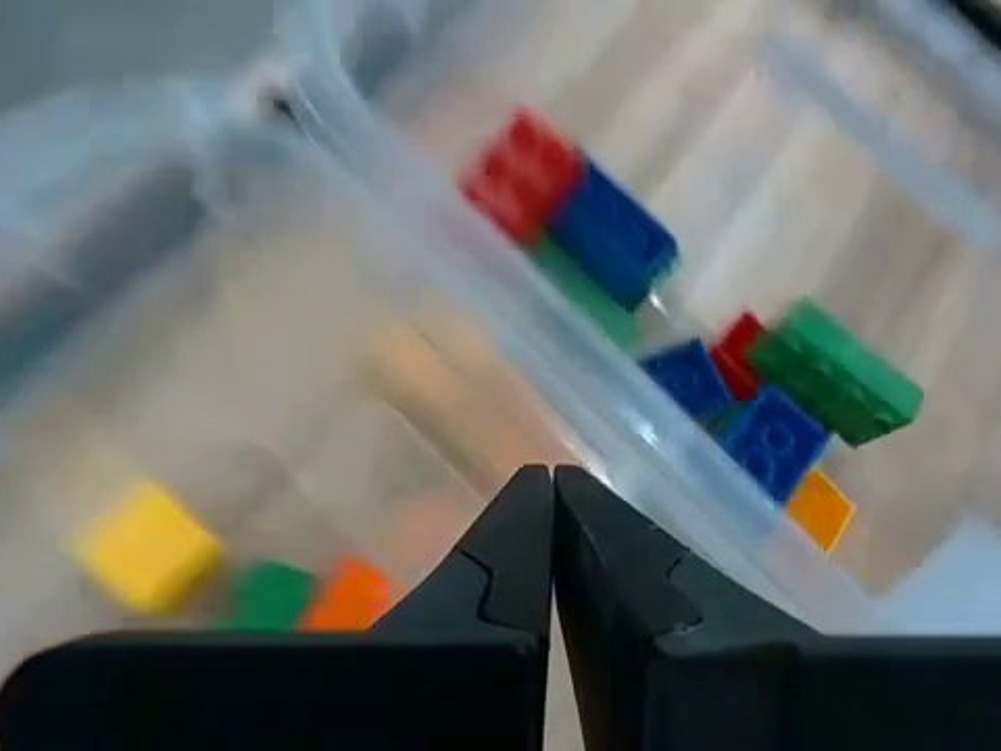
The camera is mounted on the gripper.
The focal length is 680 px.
Input: If something is placed just right of the yellow block at (149, 553) in the picture, is it on the side of the yellow block at (149, 553) that faces the small block at (682, 372)?
Output: yes
Input: To narrow the gap between the green block at (812, 357) and the yellow block at (149, 553) by nudging only the yellow block at (149, 553), which side of the yellow block at (149, 553) do you touch, left or right, in the camera's view?
Output: left
Input: To drag the small block at (682, 372) away from the centre of the photo, which way should it be pulled, right or left?
Output: right
Input: In top-left-origin pixel coordinates, would checking whether the y of the yellow block at (149, 553) exceeds the y of the green block at (812, 357) return true?
Output: yes
